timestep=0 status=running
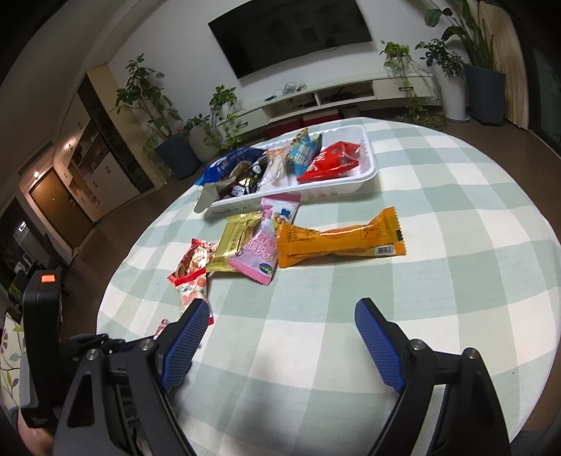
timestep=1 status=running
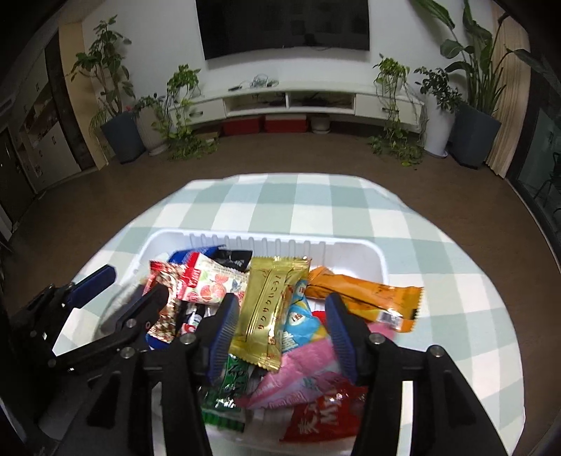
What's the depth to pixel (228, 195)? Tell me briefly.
Measured from the camera, pixel (228, 195) is 0.32 meters away.
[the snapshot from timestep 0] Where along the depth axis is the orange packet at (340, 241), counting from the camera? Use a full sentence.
Seen from the camera, the orange packet at (340, 241) lies at a depth of 0.18 meters.
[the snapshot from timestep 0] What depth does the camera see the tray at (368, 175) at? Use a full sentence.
From where the picture was taken, the tray at (368, 175) is about 0.21 meters away.
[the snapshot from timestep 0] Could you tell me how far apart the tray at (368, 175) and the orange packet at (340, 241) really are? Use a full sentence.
Measured point to point, the tray at (368, 175) and the orange packet at (340, 241) are 0.09 meters apart.
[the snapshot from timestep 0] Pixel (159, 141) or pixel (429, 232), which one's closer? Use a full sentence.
Out of pixel (429, 232) and pixel (159, 141), closest to the camera is pixel (429, 232).
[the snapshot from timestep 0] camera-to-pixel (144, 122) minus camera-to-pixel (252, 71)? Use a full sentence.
The camera's distance to pixel (144, 122) is greater than its distance to pixel (252, 71) by 0.54 meters.
